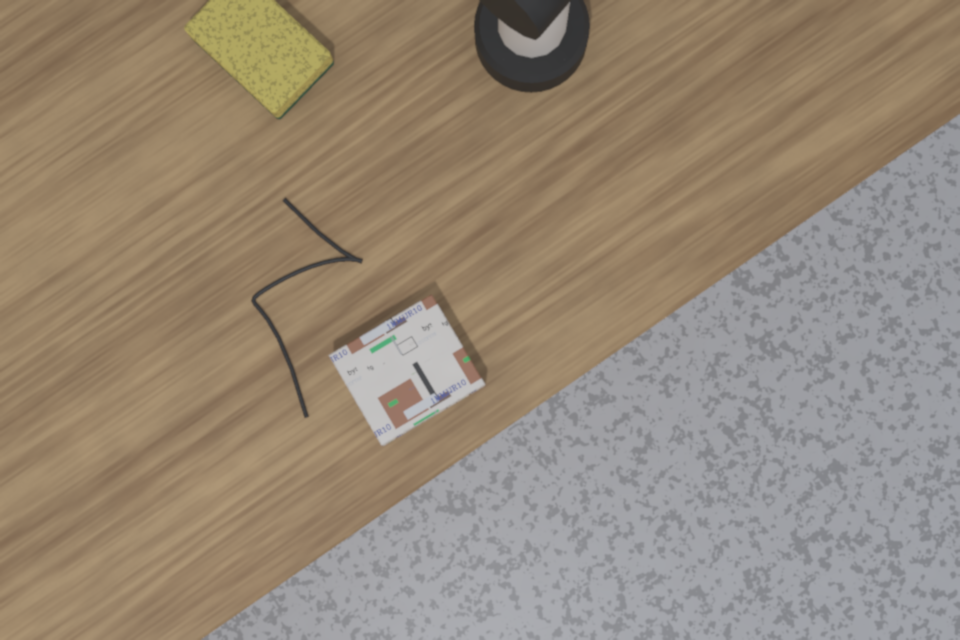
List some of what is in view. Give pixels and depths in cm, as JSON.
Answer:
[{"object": "box", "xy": [407, 370], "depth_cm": 92.4}]

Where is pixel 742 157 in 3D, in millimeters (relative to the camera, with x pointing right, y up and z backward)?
(189, 117, -961)

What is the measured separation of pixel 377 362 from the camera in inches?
36.40

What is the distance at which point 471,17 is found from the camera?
3.196 feet

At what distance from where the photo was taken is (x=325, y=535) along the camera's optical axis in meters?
0.943

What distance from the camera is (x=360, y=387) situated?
3.029 feet

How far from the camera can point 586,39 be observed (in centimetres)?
93.8

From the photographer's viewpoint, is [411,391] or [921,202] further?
[921,202]

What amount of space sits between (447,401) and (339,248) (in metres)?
0.138

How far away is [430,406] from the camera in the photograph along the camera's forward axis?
3.022 ft

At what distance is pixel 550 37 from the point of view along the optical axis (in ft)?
2.949

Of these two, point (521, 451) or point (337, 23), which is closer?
point (337, 23)

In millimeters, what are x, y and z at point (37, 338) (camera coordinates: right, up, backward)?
(-318, -13, -959)

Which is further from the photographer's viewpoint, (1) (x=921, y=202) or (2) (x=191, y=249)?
(1) (x=921, y=202)

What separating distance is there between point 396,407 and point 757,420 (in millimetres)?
864

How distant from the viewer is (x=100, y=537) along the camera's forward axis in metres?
0.945

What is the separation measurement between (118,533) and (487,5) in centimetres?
44.9

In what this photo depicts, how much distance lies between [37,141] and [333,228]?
8.90 inches
